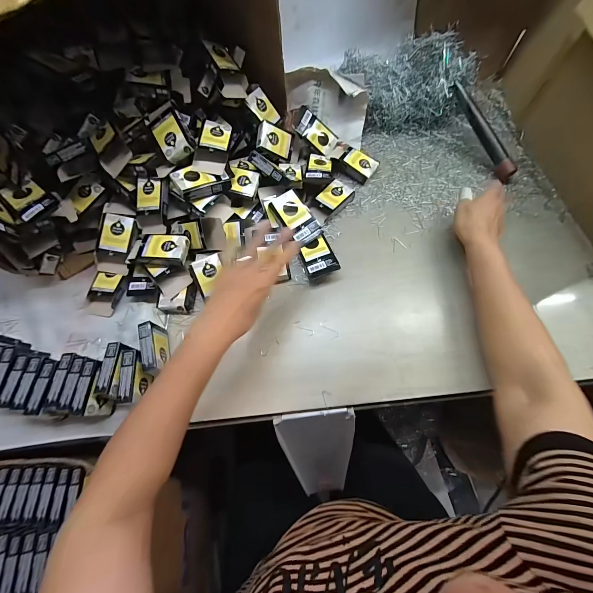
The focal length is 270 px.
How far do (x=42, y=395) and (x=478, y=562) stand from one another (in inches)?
20.30

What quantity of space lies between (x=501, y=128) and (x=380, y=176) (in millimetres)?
300

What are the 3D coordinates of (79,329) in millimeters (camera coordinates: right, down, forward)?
(-365, 56, 452)

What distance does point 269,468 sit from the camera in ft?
1.885

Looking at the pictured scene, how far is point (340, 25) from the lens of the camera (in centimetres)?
66.9

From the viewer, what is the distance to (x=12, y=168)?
391 mm

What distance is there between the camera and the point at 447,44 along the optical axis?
0.508 metres

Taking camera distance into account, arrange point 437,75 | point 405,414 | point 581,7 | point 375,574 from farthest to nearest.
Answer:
point 405,414
point 437,75
point 581,7
point 375,574

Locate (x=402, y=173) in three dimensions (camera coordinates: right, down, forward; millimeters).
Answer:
(218, -253, 552)

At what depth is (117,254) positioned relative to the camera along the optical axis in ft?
1.515

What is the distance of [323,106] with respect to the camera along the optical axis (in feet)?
1.865

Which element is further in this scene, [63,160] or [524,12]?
[524,12]

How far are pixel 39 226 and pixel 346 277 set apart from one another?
502 millimetres

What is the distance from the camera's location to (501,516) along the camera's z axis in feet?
0.749

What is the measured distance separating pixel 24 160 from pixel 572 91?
0.905 meters

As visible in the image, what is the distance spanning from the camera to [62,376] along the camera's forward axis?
1.212ft

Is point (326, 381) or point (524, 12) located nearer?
point (326, 381)

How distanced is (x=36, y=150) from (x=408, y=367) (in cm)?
68.1

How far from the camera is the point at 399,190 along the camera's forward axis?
0.534 m

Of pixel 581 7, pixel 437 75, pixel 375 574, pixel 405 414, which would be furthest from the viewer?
pixel 405 414

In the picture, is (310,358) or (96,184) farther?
(96,184)

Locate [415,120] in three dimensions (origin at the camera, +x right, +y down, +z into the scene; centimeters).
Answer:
(26.2, -38.7, 58.9)

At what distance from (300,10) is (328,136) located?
36.0cm
